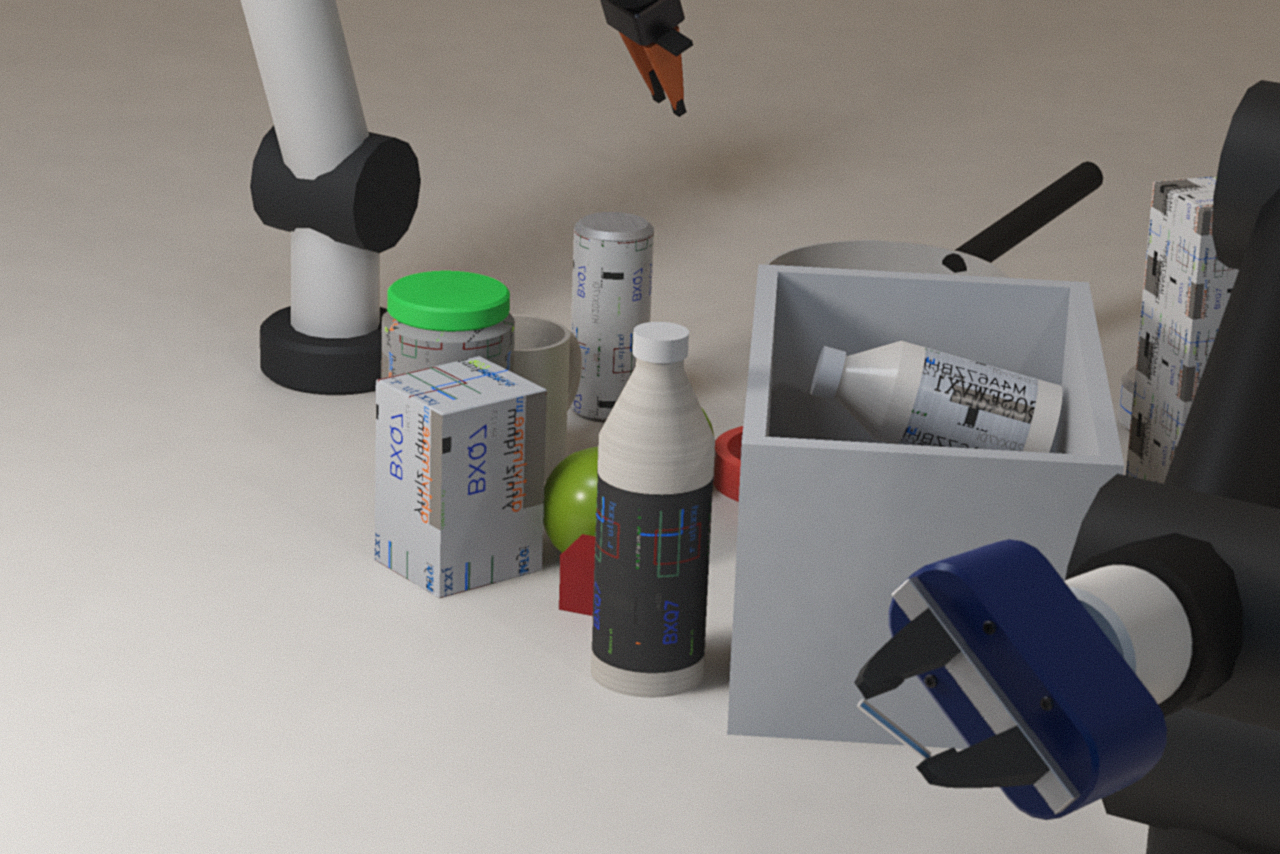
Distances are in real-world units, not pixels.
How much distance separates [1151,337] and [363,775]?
1.915ft

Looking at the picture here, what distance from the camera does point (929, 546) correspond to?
179.3 cm

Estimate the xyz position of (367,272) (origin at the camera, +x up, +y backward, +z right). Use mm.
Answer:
(105, -2299, -185)

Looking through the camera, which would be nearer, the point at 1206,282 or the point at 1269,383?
the point at 1269,383

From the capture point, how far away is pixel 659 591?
6.092 feet

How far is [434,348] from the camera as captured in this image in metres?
2.041

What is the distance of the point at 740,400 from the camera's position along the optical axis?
2.321m

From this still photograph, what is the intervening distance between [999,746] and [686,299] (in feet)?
4.414

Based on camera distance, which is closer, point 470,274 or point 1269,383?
point 1269,383

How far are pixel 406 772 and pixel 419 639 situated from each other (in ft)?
0.546

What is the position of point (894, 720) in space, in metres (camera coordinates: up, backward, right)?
(-0.159, -1.831, 0.138)

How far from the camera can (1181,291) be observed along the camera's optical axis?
2.018 metres

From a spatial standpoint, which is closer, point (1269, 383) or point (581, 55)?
point (1269, 383)

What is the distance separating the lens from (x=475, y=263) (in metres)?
2.574

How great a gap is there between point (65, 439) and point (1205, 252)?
0.747 metres

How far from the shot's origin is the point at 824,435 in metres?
2.083

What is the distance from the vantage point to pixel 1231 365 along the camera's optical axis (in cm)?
141.7

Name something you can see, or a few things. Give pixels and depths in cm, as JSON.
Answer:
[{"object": "bottle", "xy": [939, 399], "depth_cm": 198.3}]
